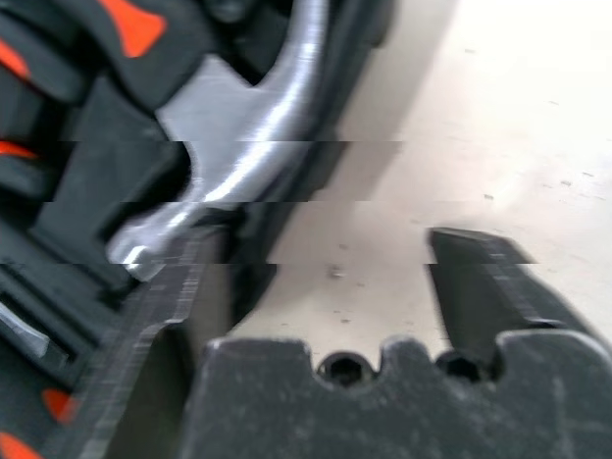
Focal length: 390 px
the spot at pixel x=436, y=204 to the spot at pixel x=330, y=42 dist (cm)	5.2
the spot at pixel x=532, y=179 ↔ the spot at pixel x=300, y=296 distance (cm)	7.5
the spot at pixel x=532, y=179 depth (from camera) (cm)	10.4
camera range to the spot at pixel x=46, y=101 (cm)	11.7
the spot at pixel x=371, y=20 range from camera (cm)	9.4
distance from the spot at pixel x=371, y=20 to the spot at pixel x=386, y=181 (cm)	4.2
the spot at pixel x=330, y=42 distance from viewpoint (cm)	9.3
camera-to-spot at pixel x=386, y=181 distance (cm)	11.2
